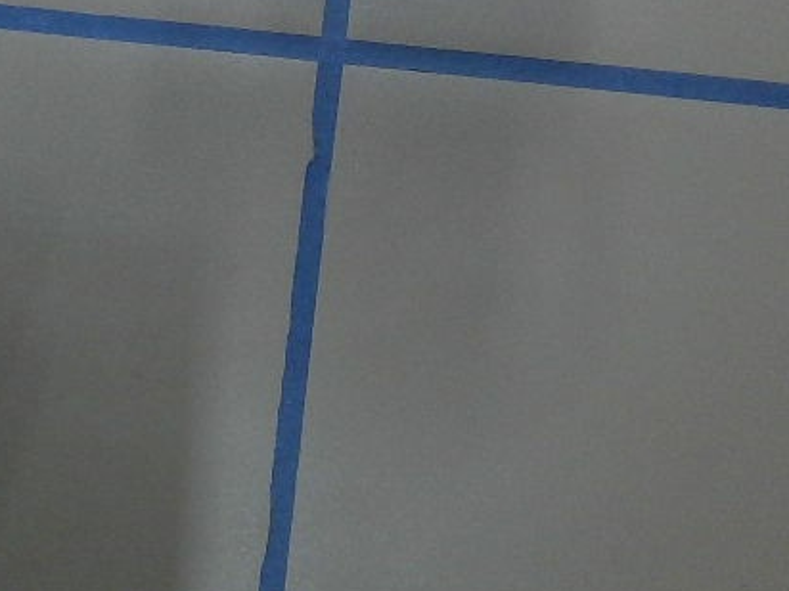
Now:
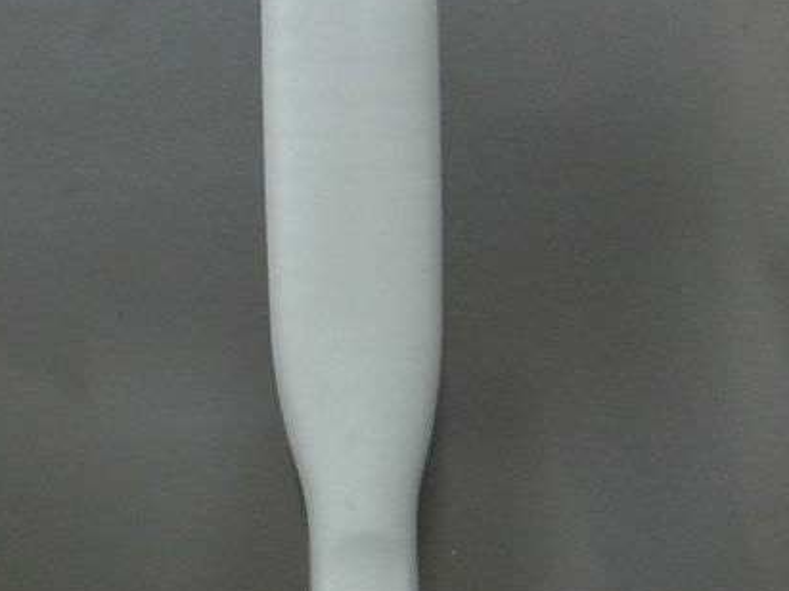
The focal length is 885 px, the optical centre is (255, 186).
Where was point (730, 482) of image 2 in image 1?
out of view
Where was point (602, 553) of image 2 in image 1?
out of view
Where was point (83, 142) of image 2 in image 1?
out of view
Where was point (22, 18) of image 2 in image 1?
out of view
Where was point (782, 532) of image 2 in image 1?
out of view
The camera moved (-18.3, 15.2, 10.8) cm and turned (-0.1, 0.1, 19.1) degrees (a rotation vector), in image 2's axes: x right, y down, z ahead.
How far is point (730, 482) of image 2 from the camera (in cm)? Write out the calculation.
In image 1: out of view, so can't triangulate
Depth by eye ≈ 24.6 cm
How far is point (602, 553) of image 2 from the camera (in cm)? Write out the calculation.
In image 1: out of view, so can't triangulate
Depth by eye ≈ 24.8 cm
